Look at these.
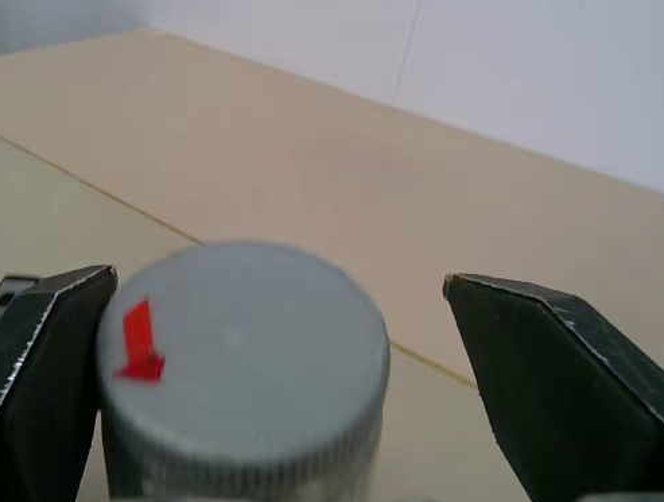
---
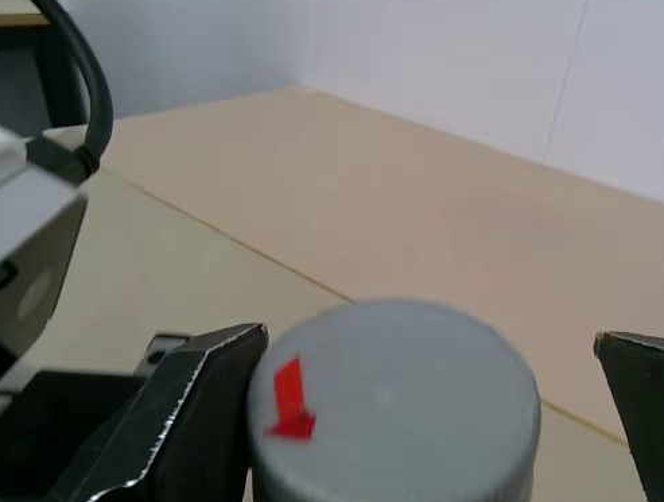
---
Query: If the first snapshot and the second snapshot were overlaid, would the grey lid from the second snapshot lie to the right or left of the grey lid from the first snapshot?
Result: Right.
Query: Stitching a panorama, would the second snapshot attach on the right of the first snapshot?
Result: No.
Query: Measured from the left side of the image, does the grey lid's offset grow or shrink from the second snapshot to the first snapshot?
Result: Shrink.
